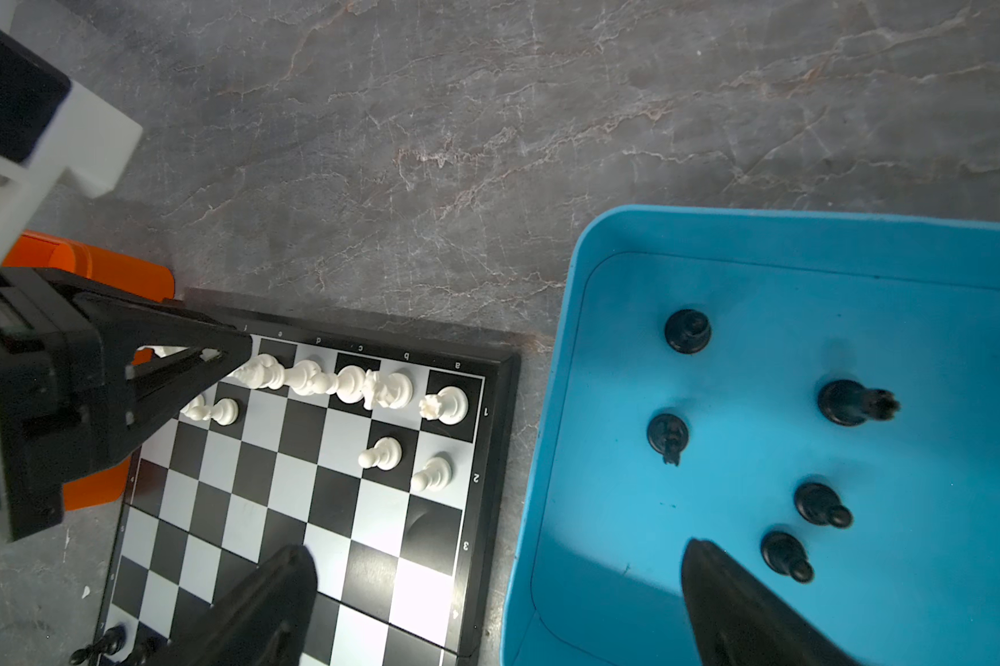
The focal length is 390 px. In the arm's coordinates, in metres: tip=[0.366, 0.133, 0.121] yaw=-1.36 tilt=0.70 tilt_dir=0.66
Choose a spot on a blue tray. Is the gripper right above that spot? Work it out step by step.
Blue tray: at (793, 216)
Going straight down, the gripper lands at: (564, 479)
Error right in the picture ≈ 0.087 m
Error up in the picture ≈ 0.092 m
Picture right, in the arm's axes = (cos(yaw), sin(yaw)) = (cos(-1.36), sin(-1.36)) = (0.209, -0.978)
Picture up, in the arm's axes = (-sin(yaw), cos(yaw)) = (0.978, 0.209)
Move = error right · picture right + error up · picture up = 0.087 · (0.209, -0.978) + 0.092 · (0.978, 0.209) = (0.108, -0.066) m
Goal = tip + move = (0.366, 0.133) + (0.108, -0.066) = (0.474, 0.067) m
Length of the move = √(0.108² + (-0.066)²) = 0.127 m
Lined up (within 0.02 m)? 0.127 ≥ 0.02, so no
